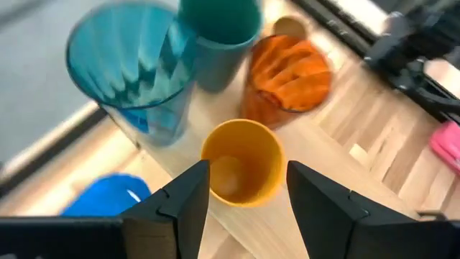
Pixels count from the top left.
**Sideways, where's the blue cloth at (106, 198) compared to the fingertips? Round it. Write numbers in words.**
twenty-three centimetres left

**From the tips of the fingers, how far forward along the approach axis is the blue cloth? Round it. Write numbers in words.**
twenty-three centimetres

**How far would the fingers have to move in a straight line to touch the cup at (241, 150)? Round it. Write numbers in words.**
seventeen centimetres

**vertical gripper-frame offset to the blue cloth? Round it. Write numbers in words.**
nineteen centimetres down

